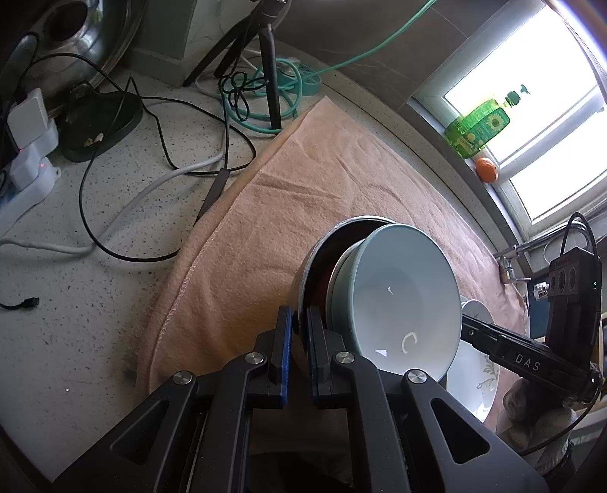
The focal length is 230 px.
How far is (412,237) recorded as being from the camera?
0.149 metres

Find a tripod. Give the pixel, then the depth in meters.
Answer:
(271,76), 0.235 meters

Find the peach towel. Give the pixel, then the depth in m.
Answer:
(303,182), 0.243 m

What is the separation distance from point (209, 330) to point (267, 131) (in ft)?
0.838

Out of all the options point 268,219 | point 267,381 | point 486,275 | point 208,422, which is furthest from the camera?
point 486,275

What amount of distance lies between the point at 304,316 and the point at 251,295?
7.2 cm

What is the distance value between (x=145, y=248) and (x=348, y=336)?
189 millimetres

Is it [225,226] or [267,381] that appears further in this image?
[225,226]

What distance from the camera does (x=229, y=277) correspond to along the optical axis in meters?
0.177

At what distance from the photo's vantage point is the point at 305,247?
8.57 inches

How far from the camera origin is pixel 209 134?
258mm

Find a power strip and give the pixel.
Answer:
[27,178]

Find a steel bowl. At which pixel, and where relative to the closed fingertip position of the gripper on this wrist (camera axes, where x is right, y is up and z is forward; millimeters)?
(308, 267), offset (5, 26, 0)

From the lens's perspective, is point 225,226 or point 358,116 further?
point 358,116

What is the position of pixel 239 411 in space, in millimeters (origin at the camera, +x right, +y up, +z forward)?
(-17, -45, 52)

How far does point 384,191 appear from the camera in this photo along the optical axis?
304 millimetres

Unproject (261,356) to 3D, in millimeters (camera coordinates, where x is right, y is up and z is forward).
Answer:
(-14, -39, 79)

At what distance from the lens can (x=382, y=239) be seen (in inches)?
5.55

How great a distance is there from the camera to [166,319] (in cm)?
14.0

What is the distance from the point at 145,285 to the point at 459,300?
0.261 meters

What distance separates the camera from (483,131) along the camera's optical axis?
0.361 meters
